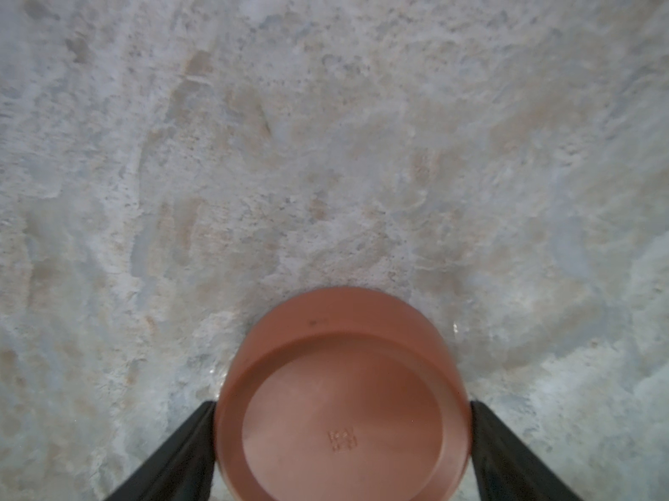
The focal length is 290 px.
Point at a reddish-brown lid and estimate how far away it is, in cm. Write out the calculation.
Pixel: (342, 424)
Opposite edges: (219, 398), (466, 398)
Span in the image = 466 - 219 = 247 px
Physical span ≈ 6.8 cm
Distance = focal length × physical span / span in the image = 290 × 6.8 / 247 = 8.0 cm
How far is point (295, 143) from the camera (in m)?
0.09
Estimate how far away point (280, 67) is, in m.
0.08
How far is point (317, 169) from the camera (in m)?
0.09
